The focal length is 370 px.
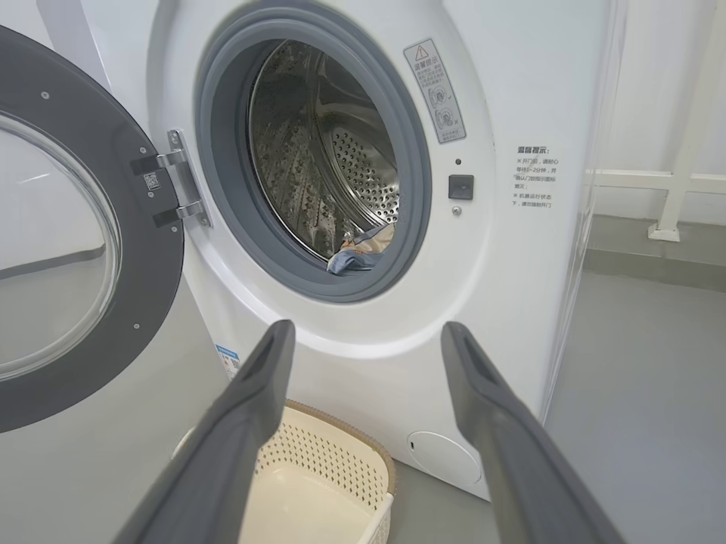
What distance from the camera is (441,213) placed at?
1.197 feet

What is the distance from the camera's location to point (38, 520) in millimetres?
557

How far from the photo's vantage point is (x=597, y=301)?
3.067ft

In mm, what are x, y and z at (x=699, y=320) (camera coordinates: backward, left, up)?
(-831, -765, -110)

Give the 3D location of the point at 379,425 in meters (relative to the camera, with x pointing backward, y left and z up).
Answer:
(-0.552, -0.024, -0.234)

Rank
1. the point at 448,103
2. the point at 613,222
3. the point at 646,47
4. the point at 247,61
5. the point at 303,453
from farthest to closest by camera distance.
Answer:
the point at 613,222
the point at 646,47
the point at 303,453
the point at 247,61
the point at 448,103

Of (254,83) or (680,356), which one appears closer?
(254,83)

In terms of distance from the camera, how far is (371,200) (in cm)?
83.9

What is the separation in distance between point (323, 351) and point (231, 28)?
0.401 metres

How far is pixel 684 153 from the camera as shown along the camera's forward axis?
37.74 inches

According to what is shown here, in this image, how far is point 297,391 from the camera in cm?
62.6

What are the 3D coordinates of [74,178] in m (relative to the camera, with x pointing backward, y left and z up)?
(-0.435, 0.341, 0.111)

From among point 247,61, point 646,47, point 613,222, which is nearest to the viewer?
point 247,61

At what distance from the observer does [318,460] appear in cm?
57.6

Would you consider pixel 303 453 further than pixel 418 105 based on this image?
Yes

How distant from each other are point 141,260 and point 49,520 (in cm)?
48.3

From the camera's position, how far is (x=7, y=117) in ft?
1.272

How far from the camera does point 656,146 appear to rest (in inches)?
41.48

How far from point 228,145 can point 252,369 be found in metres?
0.503

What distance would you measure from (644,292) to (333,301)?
877mm

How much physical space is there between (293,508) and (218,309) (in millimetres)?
352

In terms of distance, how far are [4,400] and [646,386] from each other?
40.21 inches

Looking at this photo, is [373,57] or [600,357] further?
[600,357]
